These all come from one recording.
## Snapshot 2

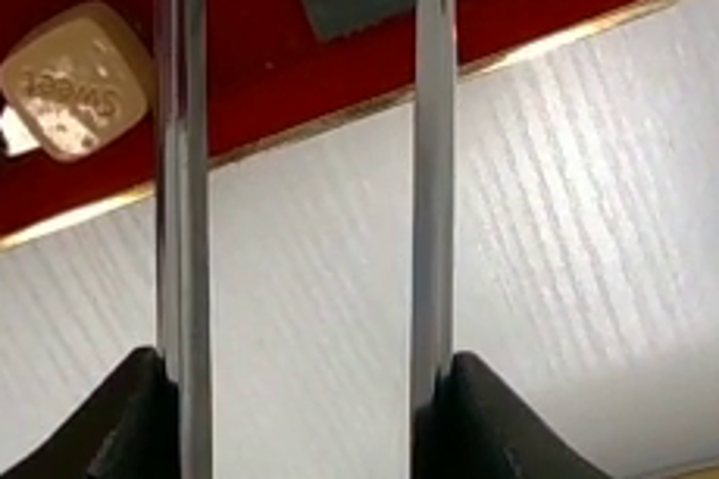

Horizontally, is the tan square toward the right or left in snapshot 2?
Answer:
Left.
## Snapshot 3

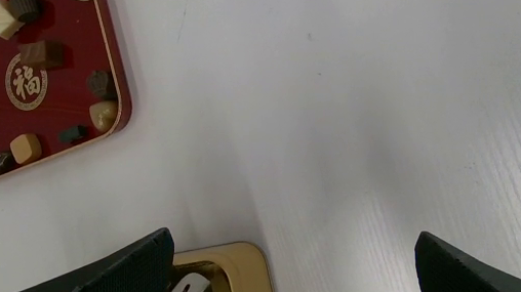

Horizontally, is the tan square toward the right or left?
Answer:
Left.
